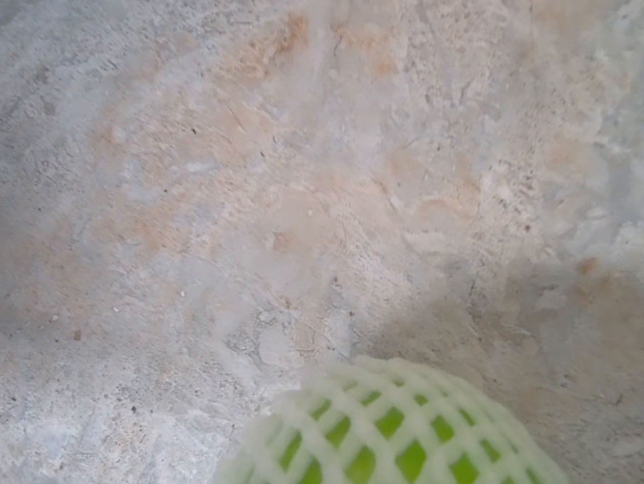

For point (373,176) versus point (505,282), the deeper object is point (373,176).
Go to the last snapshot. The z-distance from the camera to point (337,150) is 164 millimetres.
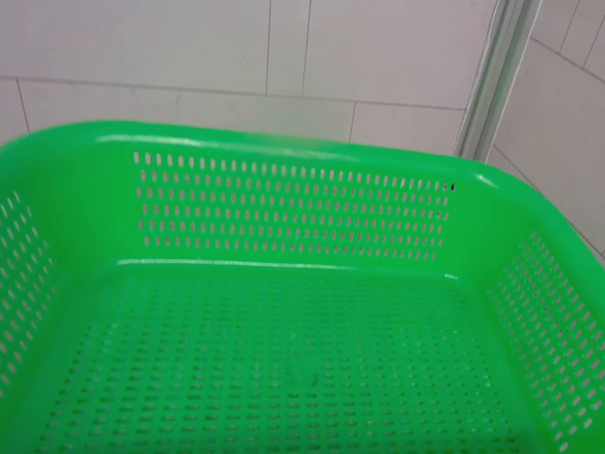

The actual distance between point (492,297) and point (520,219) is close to 66 millimetres.
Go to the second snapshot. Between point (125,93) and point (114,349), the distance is 246 millimetres.
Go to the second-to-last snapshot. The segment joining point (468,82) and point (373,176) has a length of 39 millimetres.
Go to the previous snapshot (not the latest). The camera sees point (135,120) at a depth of 198 millimetres.
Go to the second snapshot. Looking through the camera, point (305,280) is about 389 millimetres away.
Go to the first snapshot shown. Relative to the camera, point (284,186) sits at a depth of 169 millimetres.
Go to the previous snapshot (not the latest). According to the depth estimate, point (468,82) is 150 millimetres from the camera.
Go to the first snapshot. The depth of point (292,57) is 176 millimetres.
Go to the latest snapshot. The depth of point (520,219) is 343 millimetres.
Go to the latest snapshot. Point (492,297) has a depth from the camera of 367 millimetres.
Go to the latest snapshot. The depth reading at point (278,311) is 366 millimetres.
